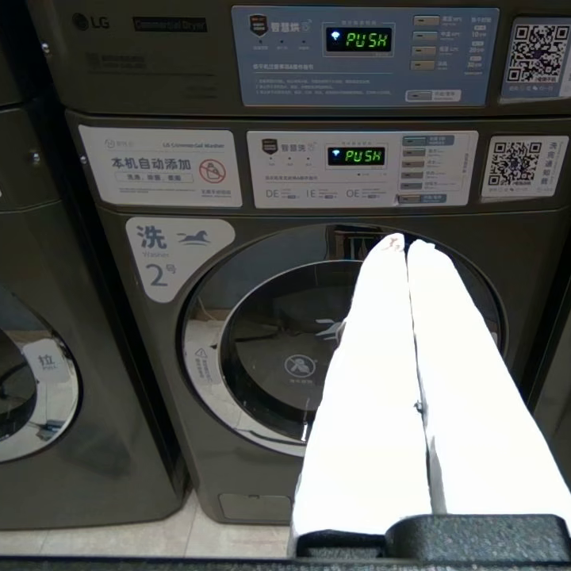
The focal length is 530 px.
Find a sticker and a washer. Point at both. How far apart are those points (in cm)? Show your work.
Sticker: pixel (162, 167), depth ≈ 64.4 cm
Washer: pixel (6, 429), depth ≈ 96.8 cm
Difference in the image plane ≈ 58.3 cm
Depth difference = 96.8 - 64.4 = 32.4 cm
Straight-line distance = √(difference in the image plane² + depth difference²) = √(58.3² + 32.4²) = 66.7 cm
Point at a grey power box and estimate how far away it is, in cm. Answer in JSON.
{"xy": [151, 56], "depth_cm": 55.7}
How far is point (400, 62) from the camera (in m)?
0.571
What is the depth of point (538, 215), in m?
0.726
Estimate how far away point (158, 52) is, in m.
0.555
